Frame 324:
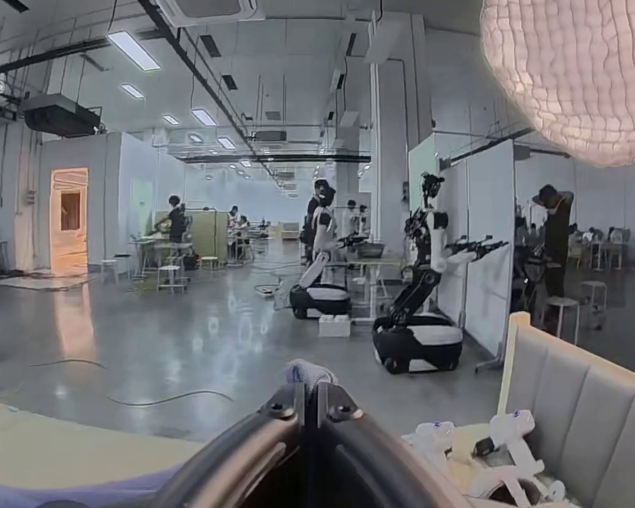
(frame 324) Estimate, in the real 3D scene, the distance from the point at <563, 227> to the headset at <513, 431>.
3.8 meters.
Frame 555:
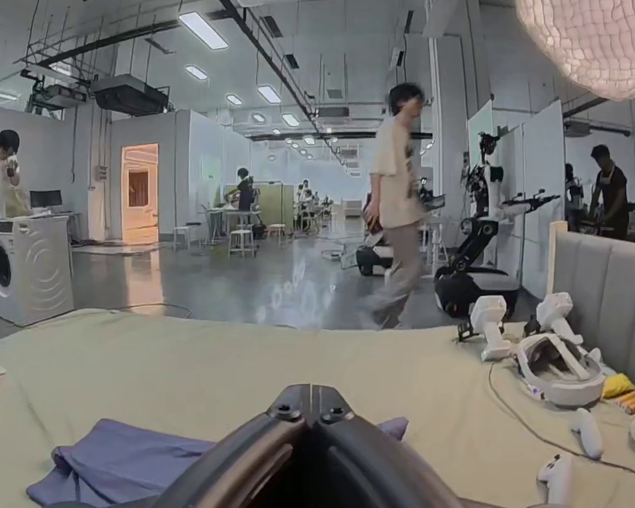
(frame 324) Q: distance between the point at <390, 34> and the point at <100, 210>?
6.1 meters.
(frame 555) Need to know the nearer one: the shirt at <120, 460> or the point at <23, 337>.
The shirt at <120, 460>.
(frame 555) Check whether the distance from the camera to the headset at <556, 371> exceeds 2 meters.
Nope.
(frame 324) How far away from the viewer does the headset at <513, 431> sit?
0.8 meters.
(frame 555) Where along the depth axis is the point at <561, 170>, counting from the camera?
2.3 meters.
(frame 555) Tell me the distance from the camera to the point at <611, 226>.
3.2 meters.
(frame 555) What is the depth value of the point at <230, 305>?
3.2 meters.
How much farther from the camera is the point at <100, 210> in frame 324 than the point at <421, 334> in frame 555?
4.9 meters.
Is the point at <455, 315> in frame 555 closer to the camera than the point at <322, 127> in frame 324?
Yep.
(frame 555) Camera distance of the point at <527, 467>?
0.5 meters.
